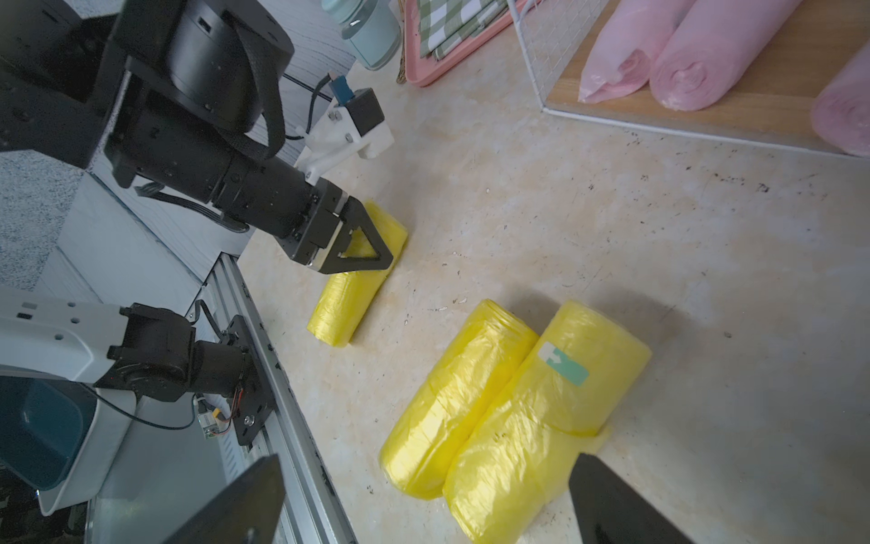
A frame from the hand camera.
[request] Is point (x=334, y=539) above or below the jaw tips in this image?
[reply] Below.
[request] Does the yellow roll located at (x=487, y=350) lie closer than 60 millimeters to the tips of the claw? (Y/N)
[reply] N.
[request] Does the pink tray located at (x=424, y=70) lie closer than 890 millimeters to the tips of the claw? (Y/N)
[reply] Y.
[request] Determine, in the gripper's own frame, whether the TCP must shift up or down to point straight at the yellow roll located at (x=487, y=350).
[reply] Down.
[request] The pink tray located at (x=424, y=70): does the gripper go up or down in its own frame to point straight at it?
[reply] Up.
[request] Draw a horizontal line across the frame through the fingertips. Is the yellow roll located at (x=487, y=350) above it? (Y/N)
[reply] Y.
